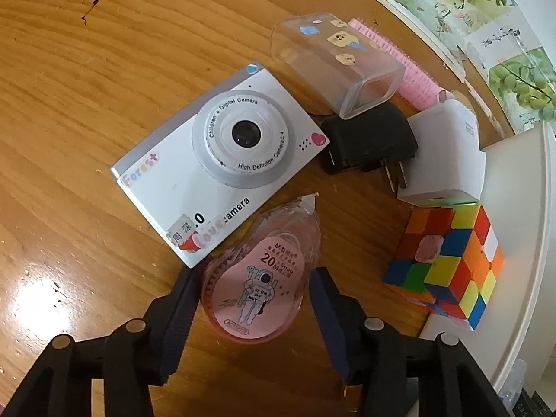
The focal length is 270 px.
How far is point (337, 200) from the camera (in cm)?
14.4
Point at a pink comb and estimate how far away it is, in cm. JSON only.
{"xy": [416, 77], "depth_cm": 14.2}
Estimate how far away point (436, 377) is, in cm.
4.9
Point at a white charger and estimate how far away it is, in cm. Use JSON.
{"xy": [450, 155], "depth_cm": 11.0}
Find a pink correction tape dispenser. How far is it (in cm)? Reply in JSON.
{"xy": [256, 284], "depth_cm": 10.5}
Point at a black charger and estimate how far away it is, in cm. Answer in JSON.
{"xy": [369, 137], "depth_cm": 12.5}
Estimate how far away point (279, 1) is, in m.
0.148
